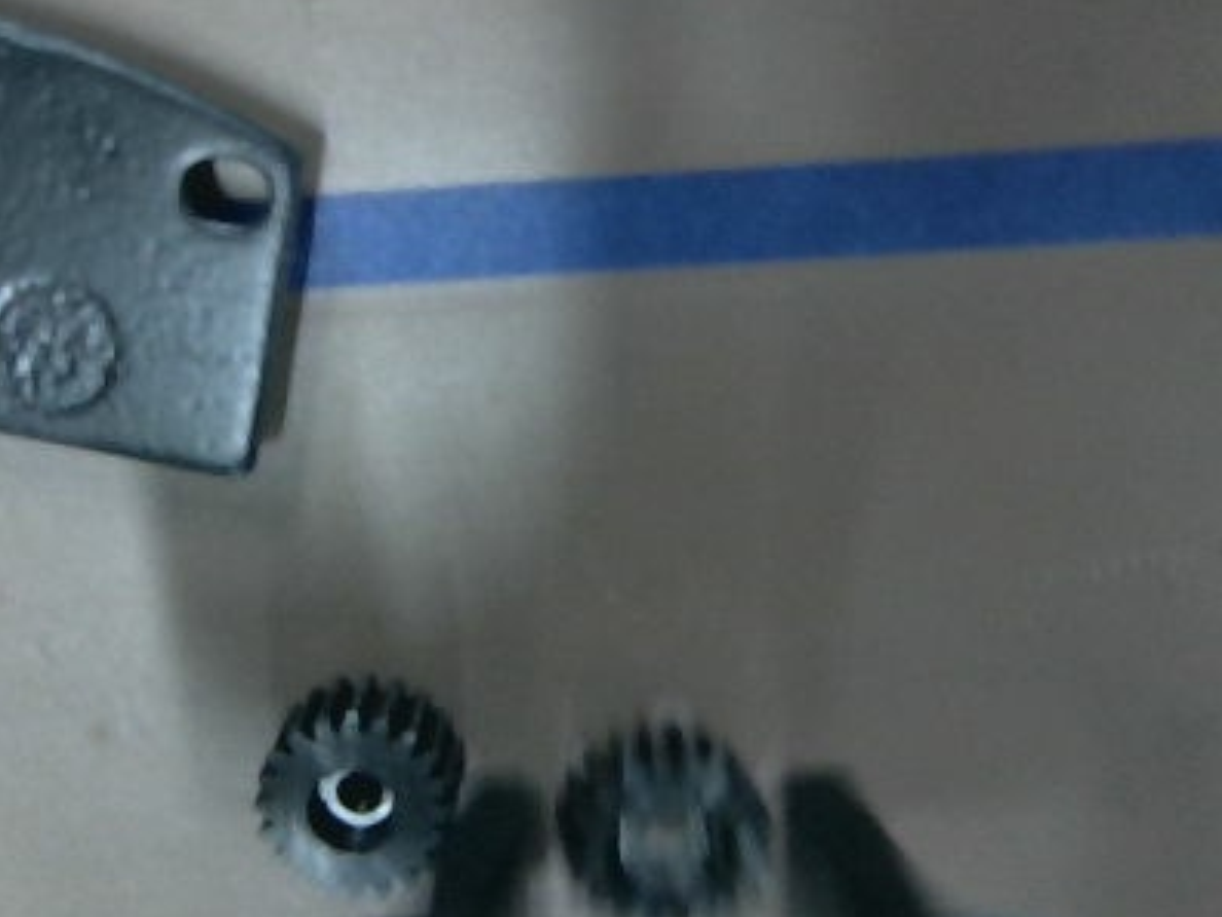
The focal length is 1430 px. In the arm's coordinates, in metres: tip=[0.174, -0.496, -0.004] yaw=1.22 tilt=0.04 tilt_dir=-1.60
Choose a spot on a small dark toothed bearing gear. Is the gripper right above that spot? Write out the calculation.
Small dark toothed bearing gear: pixel (365, 767)
Spot straight below the gripper: (653, 855)
Gap right in the image ≈ -0.031 m
Gap up in the image ≈ 0.013 m
Image right, in the arm's axes = (cos(yaw), sin(yaw)) = (cos(1.22), sin(1.22)) = (0.344, 0.939)
Image up, in the arm's axes = (-sin(yaw), cos(yaw)) = (-0.939, 0.344)
Move = gap right × image right + gap up × image up = -0.031 × (0.344, 0.939) + 0.013 × (-0.939, 0.344) = (-0.023, -0.025) m
Target = tip + move = (0.174, -0.496) + (-0.023, -0.025) = (0.151, -0.521) m
Length of the move = √((-0.023)² + (-0.025)²) = 0.034 m
Lined up (within 0.02 m)? 0.034 ≥ 0.02, so no
